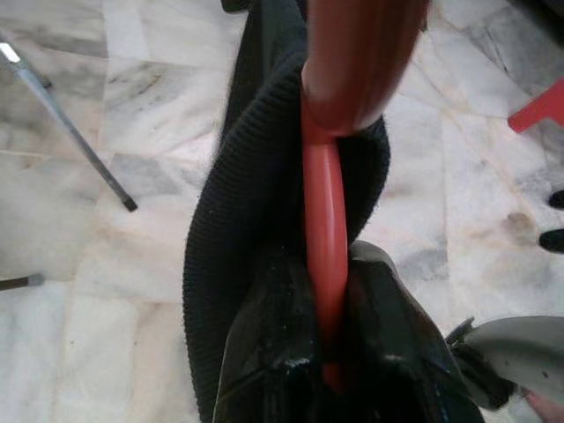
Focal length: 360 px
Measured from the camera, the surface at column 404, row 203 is 92.8cm away.
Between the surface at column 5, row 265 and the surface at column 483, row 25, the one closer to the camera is the surface at column 5, row 265.
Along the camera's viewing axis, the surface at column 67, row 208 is 86.3cm out.
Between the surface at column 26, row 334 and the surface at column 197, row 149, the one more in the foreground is the surface at column 26, row 334.
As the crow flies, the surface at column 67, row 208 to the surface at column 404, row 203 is 83.8cm.
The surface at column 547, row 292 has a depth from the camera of 86.5cm.
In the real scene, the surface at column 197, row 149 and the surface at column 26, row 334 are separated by 56.3cm, point to point.
